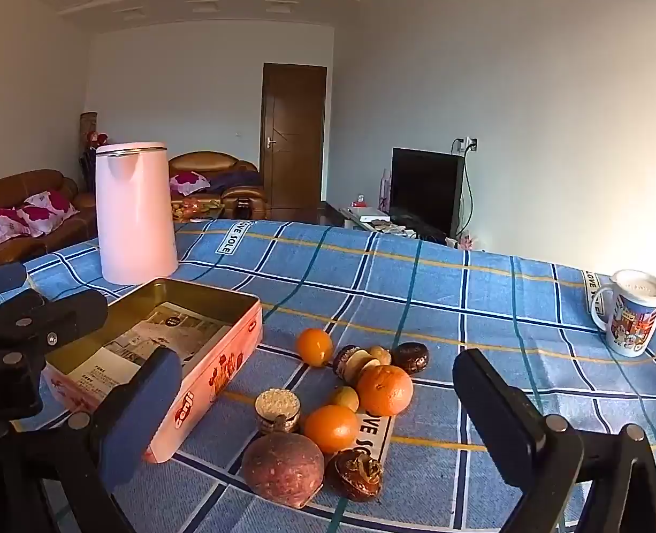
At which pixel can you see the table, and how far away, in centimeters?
(501, 315), 41.0 centimeters

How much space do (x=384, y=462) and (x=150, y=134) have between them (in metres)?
4.623

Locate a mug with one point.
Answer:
(633,312)

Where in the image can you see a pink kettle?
[132, 213]

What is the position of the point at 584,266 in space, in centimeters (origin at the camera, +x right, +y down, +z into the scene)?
(102.5, 0.9, 102.1)

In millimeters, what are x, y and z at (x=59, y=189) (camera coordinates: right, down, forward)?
(-2810, -783, 2526)

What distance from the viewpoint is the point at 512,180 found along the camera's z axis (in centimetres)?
137.2

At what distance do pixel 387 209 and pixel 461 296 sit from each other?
2147 millimetres

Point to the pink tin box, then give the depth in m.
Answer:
(204, 368), 0.236 m

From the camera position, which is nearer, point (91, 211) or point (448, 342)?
point (448, 342)

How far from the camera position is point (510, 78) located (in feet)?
4.051

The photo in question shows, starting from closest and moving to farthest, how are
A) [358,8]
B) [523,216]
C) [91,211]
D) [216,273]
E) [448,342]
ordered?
[448,342]
[216,273]
[523,216]
[91,211]
[358,8]

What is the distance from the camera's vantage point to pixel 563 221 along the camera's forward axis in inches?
43.49

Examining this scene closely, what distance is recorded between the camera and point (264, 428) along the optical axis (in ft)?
0.706

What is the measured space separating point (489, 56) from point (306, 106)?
333.7 centimetres

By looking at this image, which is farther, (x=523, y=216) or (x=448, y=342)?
(x=523, y=216)

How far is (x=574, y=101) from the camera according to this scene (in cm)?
91.9

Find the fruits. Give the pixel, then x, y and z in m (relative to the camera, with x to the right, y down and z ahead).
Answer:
(340,412), at (0.009, 0.104, 0.219)

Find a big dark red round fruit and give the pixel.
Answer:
[282, 467]

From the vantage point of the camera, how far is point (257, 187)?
11.734 feet

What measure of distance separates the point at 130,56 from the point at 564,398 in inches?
200.16

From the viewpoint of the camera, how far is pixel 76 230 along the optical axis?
205.0cm

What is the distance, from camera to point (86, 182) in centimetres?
324.9
